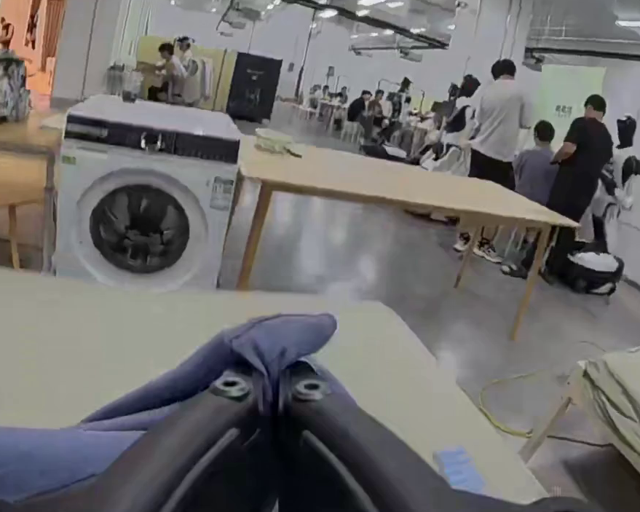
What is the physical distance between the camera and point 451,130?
3997 millimetres

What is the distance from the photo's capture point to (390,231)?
368.3 cm

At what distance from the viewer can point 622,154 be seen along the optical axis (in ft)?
9.510

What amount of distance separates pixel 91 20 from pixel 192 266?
17.529ft

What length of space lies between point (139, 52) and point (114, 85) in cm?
161.7

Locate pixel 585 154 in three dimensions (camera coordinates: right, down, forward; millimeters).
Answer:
(2104, -694, 2775)

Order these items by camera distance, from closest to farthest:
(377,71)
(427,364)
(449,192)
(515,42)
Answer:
(427,364)
(449,192)
(515,42)
(377,71)

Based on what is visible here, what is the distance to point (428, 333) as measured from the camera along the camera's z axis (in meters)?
2.170

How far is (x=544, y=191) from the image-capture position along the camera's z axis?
3.253m

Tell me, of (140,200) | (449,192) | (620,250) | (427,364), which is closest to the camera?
(427,364)

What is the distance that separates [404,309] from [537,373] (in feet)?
2.746

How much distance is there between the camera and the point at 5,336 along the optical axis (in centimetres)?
57.3

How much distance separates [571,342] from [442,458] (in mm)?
2290

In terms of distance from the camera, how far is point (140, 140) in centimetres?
115.4

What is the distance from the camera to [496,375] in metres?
1.928

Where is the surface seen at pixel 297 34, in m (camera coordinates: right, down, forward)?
(-0.375, -4.361, 7.385)

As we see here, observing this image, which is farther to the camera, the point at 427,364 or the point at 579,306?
the point at 579,306

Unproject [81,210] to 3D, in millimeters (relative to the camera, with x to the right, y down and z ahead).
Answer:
(-781, -127, 1205)

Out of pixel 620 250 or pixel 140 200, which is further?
pixel 620 250

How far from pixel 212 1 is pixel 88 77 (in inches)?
136.46

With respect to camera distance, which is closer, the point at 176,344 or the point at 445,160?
the point at 176,344

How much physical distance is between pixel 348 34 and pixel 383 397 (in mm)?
8019

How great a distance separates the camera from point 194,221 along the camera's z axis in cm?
134.0
